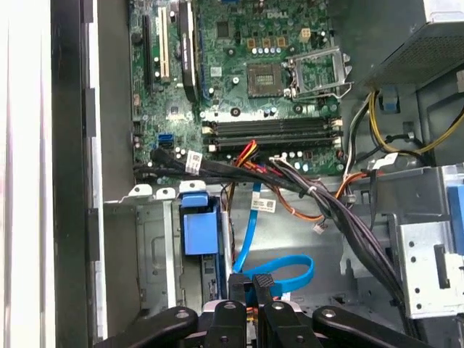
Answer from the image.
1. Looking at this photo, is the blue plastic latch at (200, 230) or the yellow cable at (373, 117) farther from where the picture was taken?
yellow cable
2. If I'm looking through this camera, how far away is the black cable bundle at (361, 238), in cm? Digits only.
23.3
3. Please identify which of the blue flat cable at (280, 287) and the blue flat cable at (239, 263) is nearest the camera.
blue flat cable at (280, 287)
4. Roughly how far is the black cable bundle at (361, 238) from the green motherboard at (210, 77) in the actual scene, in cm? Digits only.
24.1
